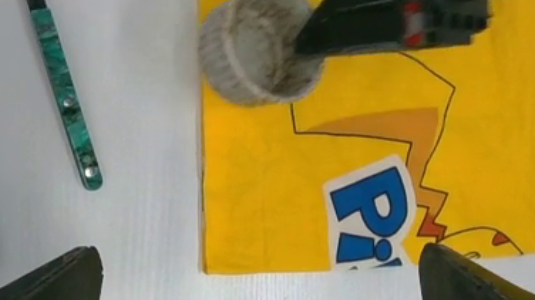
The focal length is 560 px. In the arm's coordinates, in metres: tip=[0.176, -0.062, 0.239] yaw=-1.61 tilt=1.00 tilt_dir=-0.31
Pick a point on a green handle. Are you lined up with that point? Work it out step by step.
Green handle: pixel (46, 33)
Spot straight below the gripper: (126, 238)
Gap right in the picture ≈ -0.053 m
Gap up in the picture ≈ 0.126 m
Picture right, in the arm's axes = (cos(yaw), sin(yaw)) = (cos(-1.61), sin(-1.61)) = (-0.039, -0.999)
Picture up, in the arm's axes = (-sin(yaw), cos(yaw)) = (0.999, -0.039)
Move = gap right * picture right + gap up * picture up = -0.053 * (-0.039, -0.999) + 0.126 * (0.999, -0.039) = (0.128, 0.048) m
Target = tip + move = (0.176, -0.062) + (0.128, 0.048) = (0.304, -0.014) m
Distance to move = sqrt(0.128^2 + 0.048^2) = 0.137 m
Lined up (within 0.02 m)? 0.137 >= 0.02, so no
